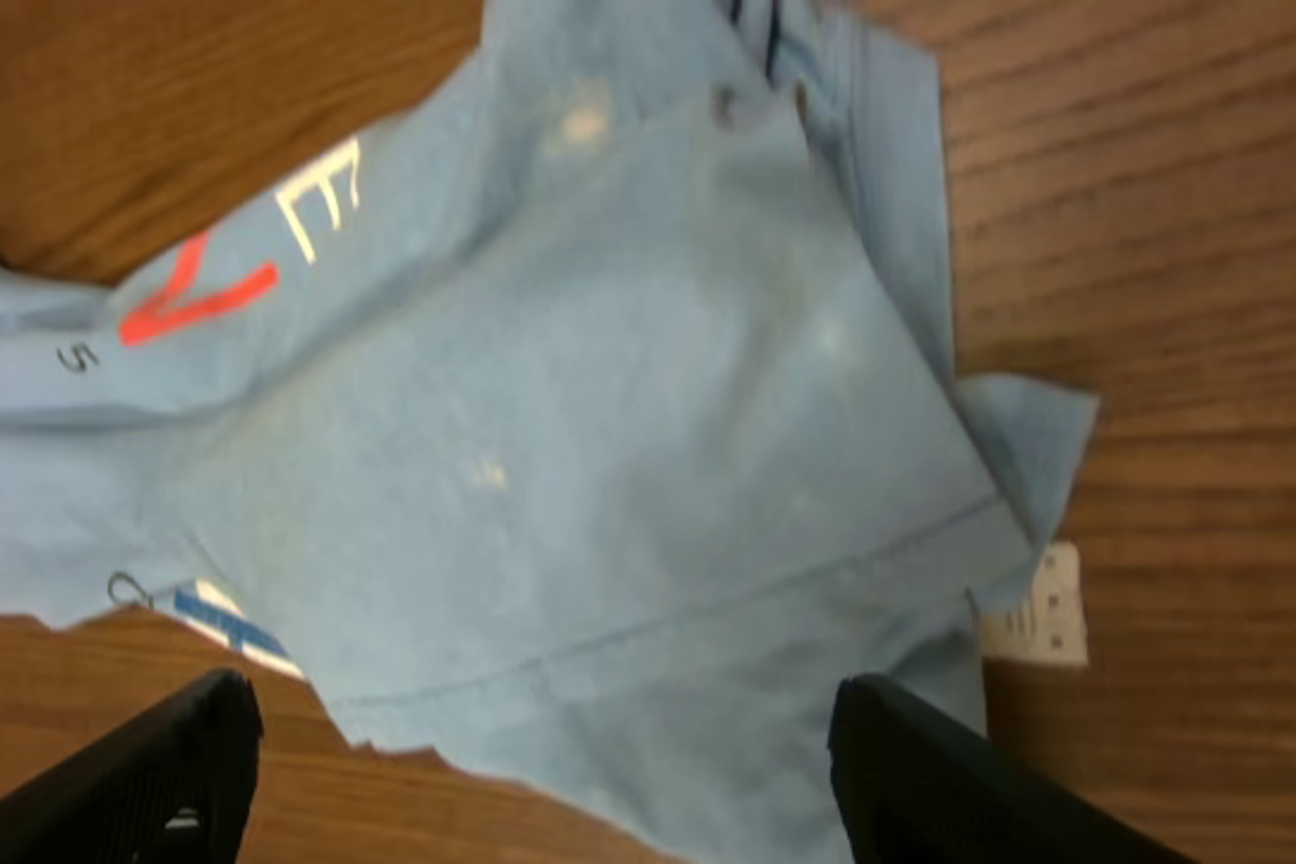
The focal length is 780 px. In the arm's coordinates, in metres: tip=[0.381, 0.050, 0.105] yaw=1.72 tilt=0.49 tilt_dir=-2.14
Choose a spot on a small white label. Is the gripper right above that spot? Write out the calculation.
Small white label: pixel (1038, 634)
Spot straight below the gripper: (697, 533)
Gap right in the image ≈ 0.074 m
Gap up in the image ≈ -0.020 m
Image right, in the arm's axes = (cos(yaw), sin(yaw)) = (cos(1.72), sin(1.72)) = (-0.149, 0.989)
Image up, in the arm's axes = (-sin(yaw), cos(yaw)) = (-0.989, -0.149)
Move = gap right × image right + gap up × image up = 0.074 × (-0.149, 0.989) + (-0.020) × (-0.989, -0.149) = (0.009, 0.076) m
Goal = tip + move = (0.381, 0.050) + (0.009, 0.076) = (0.390, 0.126) m
Length of the move = √(0.009² + 0.076²) = 0.077 m
Lined up (within 0.02 m)? 0.077 ≥ 0.02, so no
